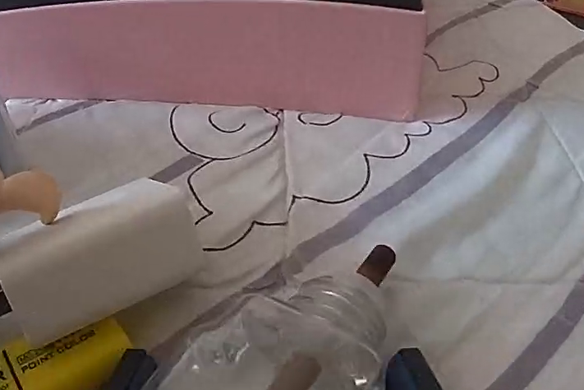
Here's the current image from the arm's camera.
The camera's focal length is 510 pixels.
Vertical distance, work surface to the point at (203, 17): 3.7 centimeters
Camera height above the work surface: 11.2 centimeters
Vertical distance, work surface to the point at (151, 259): 2.0 centimeters
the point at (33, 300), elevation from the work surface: 2.6 centimeters
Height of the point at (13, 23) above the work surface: 4.0 centimeters
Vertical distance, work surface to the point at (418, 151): 0.0 centimeters
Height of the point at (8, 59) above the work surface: 2.2 centimeters
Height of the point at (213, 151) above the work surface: 0.0 centimeters
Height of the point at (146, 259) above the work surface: 2.0 centimeters
